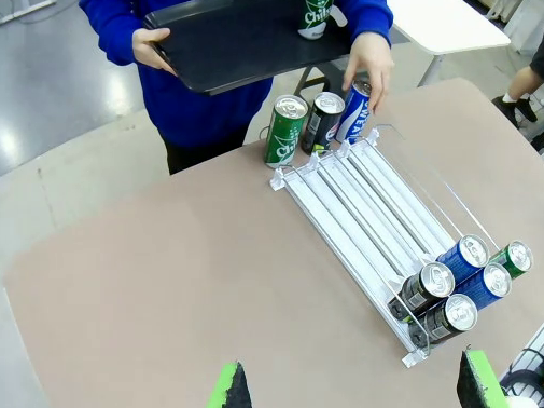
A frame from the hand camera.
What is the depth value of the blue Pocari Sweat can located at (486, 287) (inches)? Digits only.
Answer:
20.1
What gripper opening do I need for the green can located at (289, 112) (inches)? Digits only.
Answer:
1.9
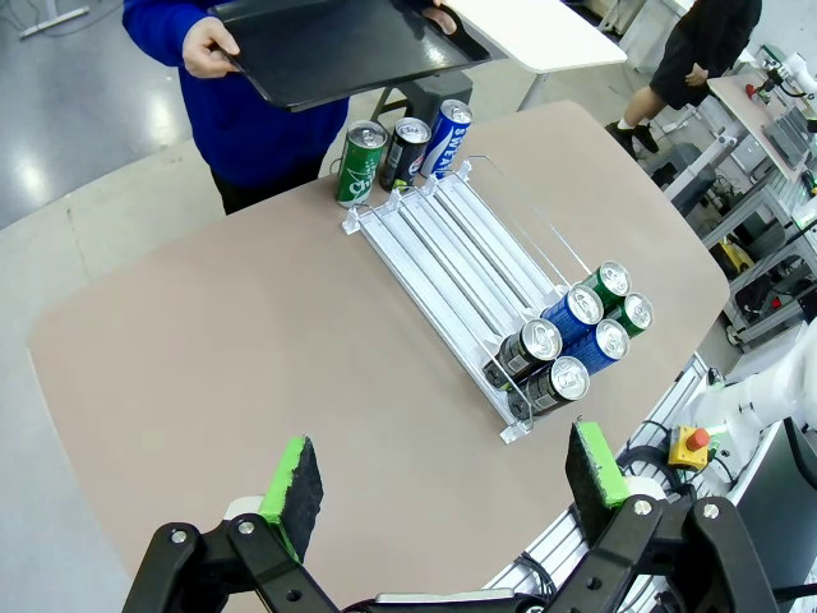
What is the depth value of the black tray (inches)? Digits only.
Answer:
22.3
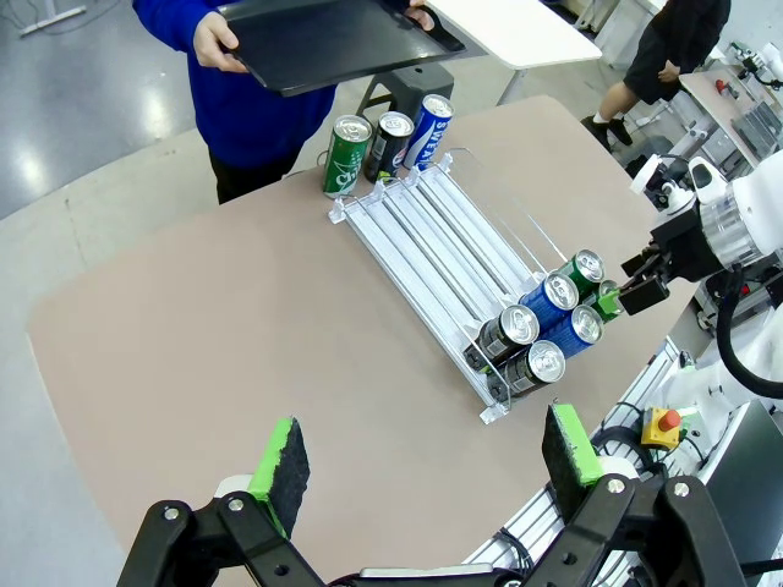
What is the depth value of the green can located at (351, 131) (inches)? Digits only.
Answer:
22.1
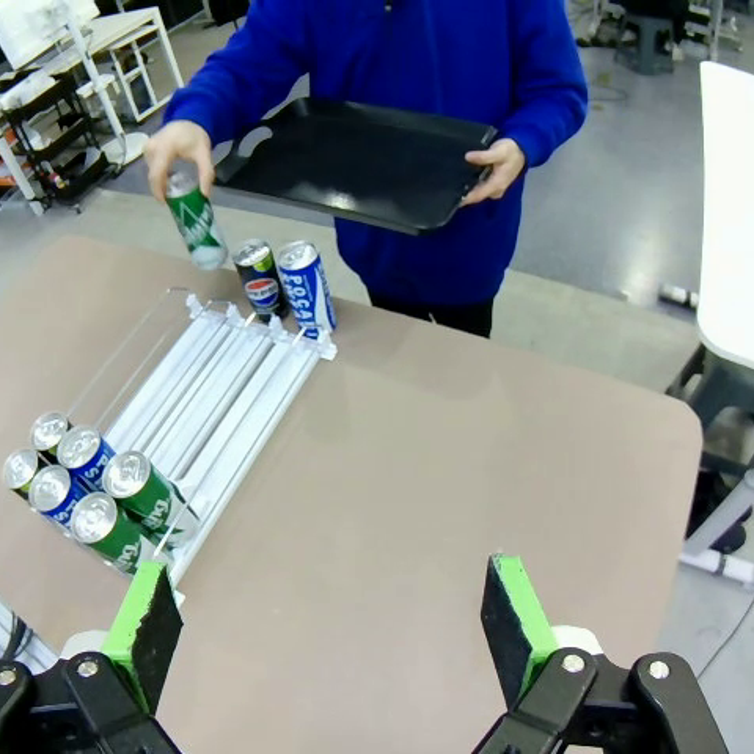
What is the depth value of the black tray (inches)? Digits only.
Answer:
30.6
